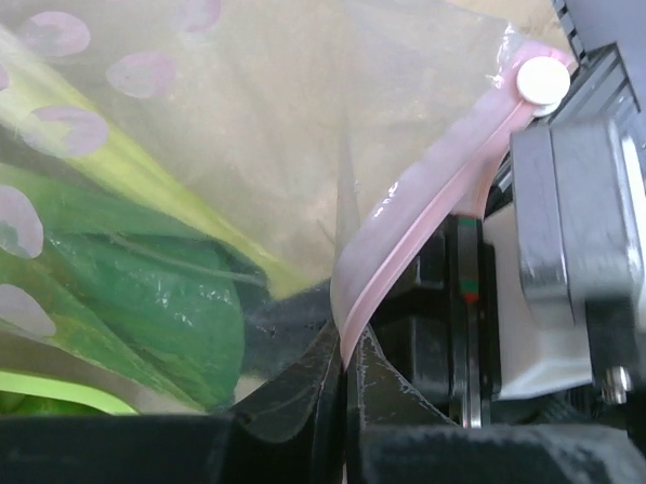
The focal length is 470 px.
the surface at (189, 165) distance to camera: 33 cm
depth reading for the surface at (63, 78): 30 cm
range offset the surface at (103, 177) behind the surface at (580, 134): 18 cm
